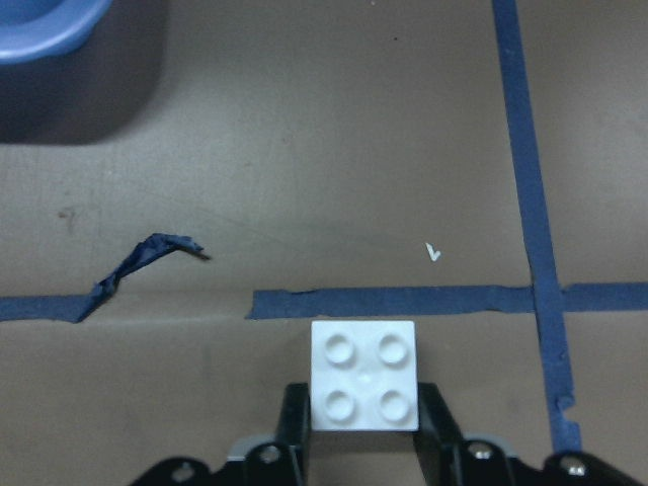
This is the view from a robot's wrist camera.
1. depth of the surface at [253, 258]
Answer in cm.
17.0 centimeters
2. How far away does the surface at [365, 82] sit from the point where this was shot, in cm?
18.7 centimeters
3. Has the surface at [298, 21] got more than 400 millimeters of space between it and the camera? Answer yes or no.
No
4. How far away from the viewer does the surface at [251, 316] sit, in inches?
6.5 inches
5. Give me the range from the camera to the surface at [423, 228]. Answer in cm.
17.3 centimeters
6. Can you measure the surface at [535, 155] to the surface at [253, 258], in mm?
115 millimeters
